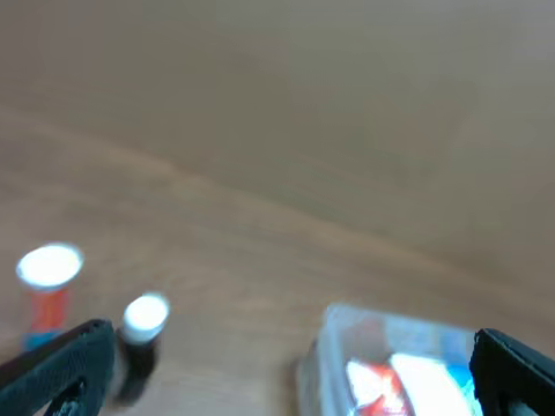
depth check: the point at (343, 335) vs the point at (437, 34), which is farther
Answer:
the point at (437, 34)
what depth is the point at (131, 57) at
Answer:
0.574m
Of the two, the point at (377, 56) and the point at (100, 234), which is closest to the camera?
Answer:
the point at (100, 234)
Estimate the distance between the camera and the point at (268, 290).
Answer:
0.530m
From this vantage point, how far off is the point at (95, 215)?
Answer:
0.508m
